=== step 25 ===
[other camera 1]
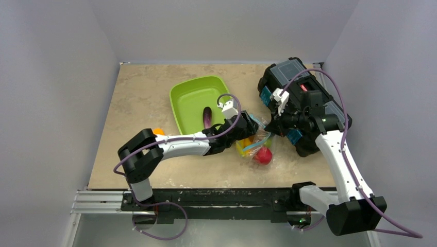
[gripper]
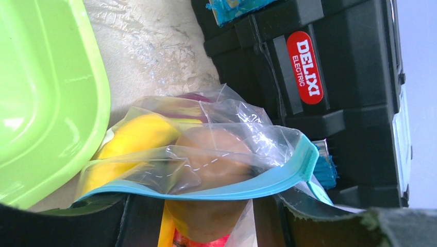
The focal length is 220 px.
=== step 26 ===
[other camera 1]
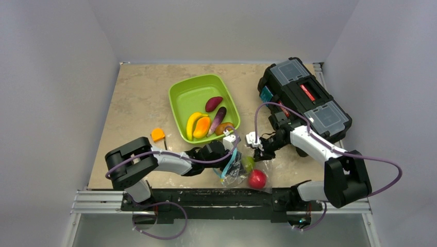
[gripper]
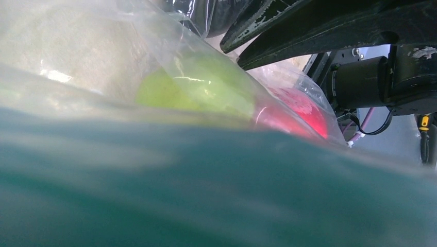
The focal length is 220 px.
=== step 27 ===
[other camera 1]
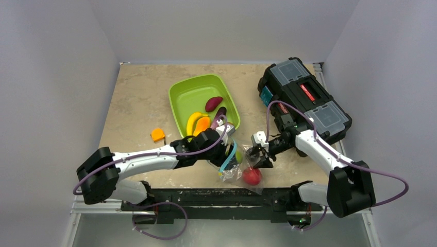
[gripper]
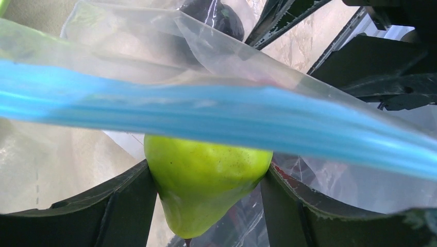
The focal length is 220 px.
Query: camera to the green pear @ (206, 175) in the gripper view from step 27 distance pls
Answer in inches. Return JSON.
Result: {"answer_in": 4.1}
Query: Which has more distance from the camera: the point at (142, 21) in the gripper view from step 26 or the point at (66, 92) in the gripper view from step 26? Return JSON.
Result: {"answer": "point at (142, 21) in the gripper view from step 26"}
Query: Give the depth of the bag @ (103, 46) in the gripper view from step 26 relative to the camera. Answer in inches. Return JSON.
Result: {"answer_in": 5.6}
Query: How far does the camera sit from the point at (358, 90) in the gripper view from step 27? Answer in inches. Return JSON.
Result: {"answer_in": 5.7}
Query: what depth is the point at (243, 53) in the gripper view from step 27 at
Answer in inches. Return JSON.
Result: {"answer_in": 6.7}
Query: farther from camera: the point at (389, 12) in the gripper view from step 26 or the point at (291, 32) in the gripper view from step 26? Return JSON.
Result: {"answer": "point at (291, 32) in the gripper view from step 26"}
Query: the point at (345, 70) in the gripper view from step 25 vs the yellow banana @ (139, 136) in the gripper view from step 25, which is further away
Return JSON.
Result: {"answer": "point at (345, 70) in the gripper view from step 25"}
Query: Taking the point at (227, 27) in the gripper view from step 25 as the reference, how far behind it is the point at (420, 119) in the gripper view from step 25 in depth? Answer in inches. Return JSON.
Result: {"answer_in": 6.0}
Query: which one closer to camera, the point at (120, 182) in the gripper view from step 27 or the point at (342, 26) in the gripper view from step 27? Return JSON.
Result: {"answer": "point at (120, 182) in the gripper view from step 27"}
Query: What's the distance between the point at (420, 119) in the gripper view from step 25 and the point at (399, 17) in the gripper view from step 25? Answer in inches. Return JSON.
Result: {"answer_in": 8.0}
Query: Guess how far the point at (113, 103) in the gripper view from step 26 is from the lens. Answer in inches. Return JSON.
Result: {"answer_in": 5.7}
